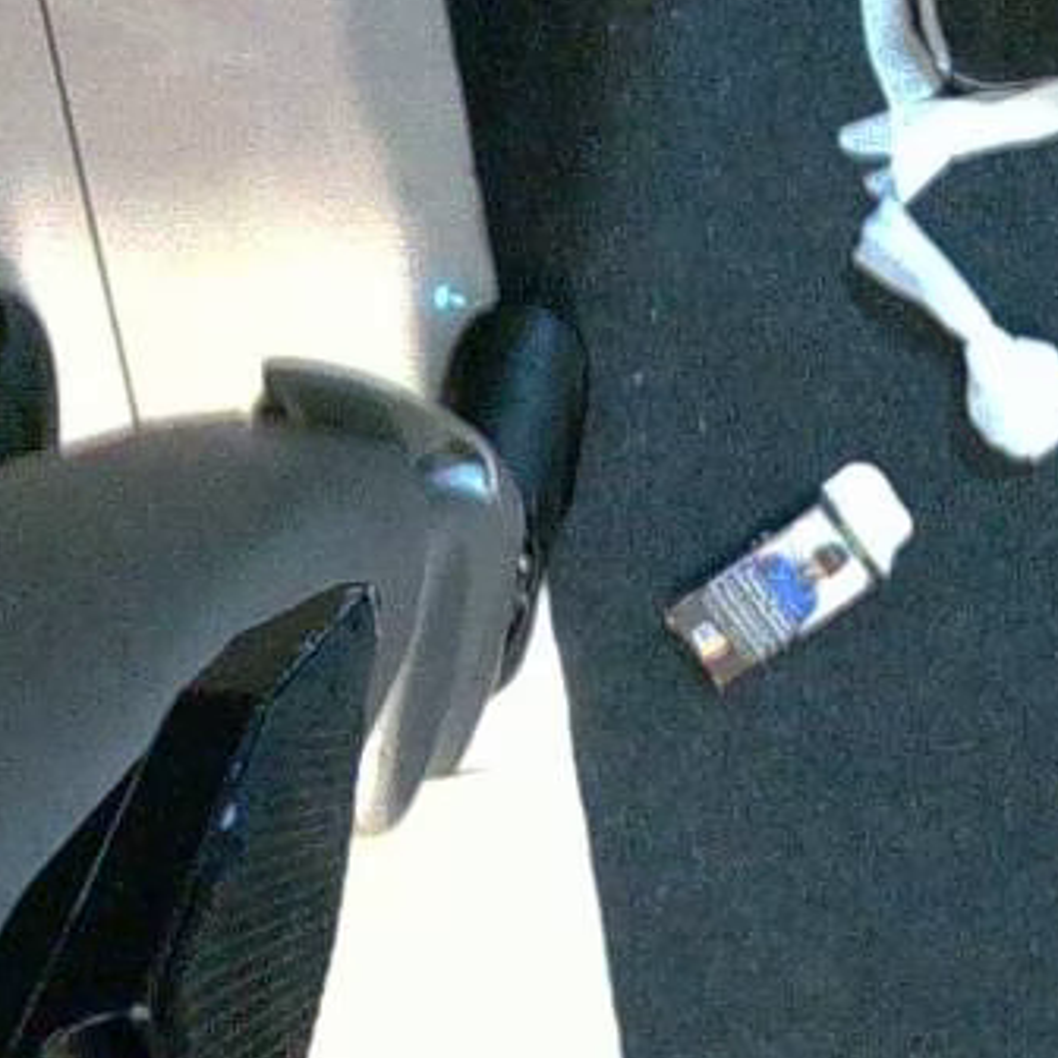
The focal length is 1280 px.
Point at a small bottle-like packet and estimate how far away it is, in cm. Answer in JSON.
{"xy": [810, 571], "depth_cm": 61.1}
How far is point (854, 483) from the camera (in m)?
0.62
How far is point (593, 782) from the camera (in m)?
0.65
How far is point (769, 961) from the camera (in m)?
0.67
